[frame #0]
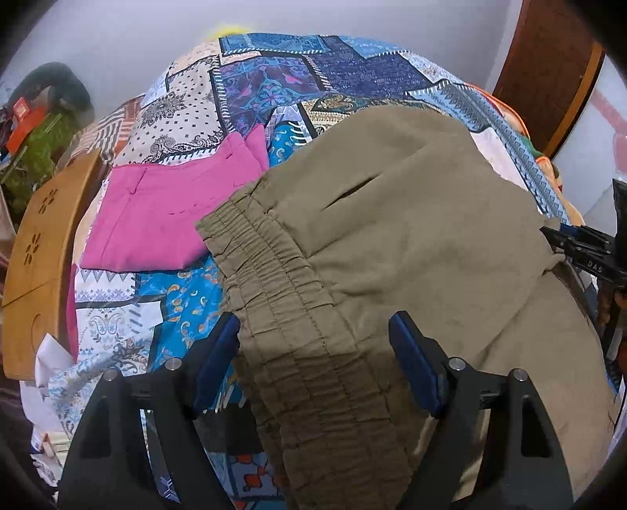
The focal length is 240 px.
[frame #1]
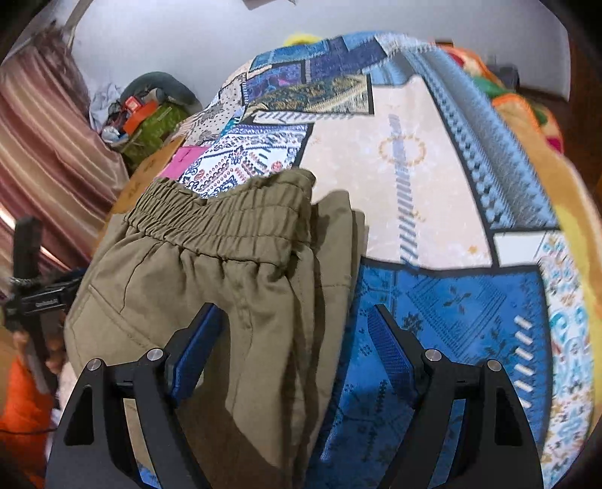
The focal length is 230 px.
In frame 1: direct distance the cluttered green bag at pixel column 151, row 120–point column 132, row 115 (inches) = 5.8
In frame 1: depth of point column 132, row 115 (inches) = 41.8
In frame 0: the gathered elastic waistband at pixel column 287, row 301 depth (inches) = 4.5
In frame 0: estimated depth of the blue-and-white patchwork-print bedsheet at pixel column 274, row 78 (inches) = 13.9
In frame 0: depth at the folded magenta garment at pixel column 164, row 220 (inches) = 9.0
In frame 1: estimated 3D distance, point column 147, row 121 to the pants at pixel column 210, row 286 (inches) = 64.3
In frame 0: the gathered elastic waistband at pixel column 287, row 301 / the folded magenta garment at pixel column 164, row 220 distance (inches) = 7.9
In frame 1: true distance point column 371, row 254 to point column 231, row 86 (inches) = 28.4
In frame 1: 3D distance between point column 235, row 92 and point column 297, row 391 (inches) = 29.0
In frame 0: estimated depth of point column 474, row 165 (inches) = 5.7
